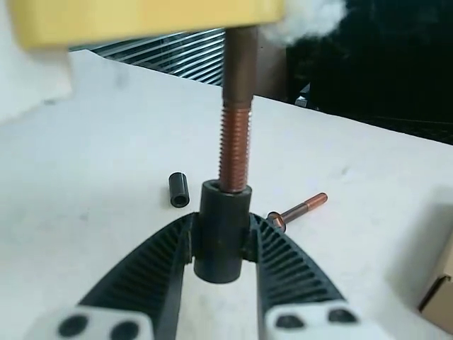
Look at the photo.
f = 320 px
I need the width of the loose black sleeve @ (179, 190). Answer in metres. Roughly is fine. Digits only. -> 0.02
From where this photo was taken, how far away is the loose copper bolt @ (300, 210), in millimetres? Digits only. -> 292
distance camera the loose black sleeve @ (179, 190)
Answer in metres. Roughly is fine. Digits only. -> 0.31
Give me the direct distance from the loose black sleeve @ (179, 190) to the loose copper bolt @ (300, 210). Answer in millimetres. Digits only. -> 116
